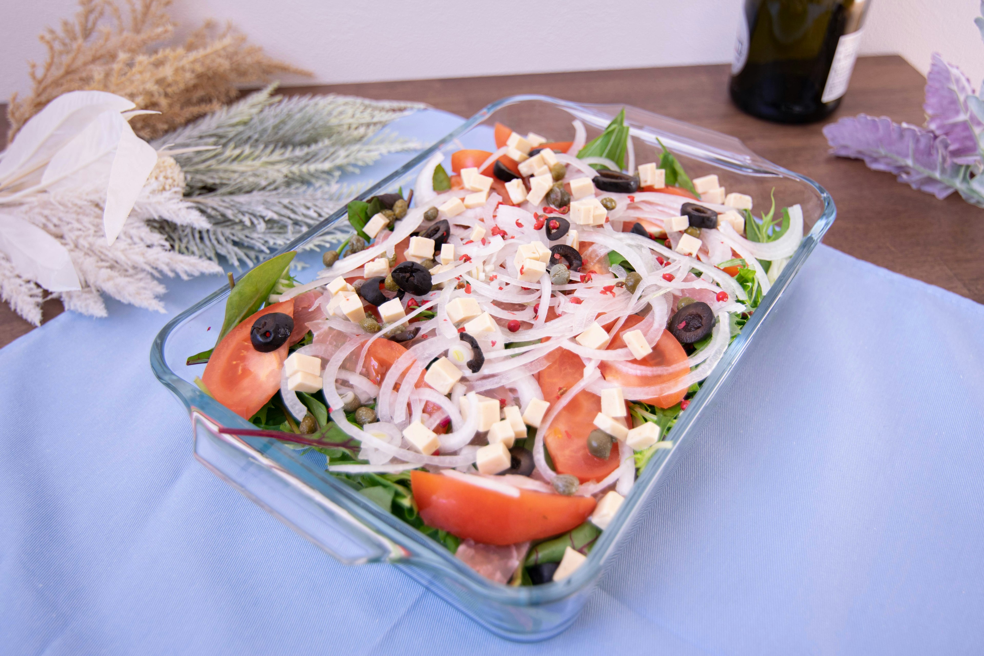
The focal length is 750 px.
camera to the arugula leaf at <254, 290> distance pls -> 14.2 inches
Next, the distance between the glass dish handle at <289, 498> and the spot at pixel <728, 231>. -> 10.3 inches
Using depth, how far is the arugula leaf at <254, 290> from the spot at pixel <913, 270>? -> 14.9 inches
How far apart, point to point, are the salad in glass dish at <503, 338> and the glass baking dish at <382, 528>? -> 4.3 inches
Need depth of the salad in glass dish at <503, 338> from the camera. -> 13.5 inches
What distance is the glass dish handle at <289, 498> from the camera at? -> 10.9 inches
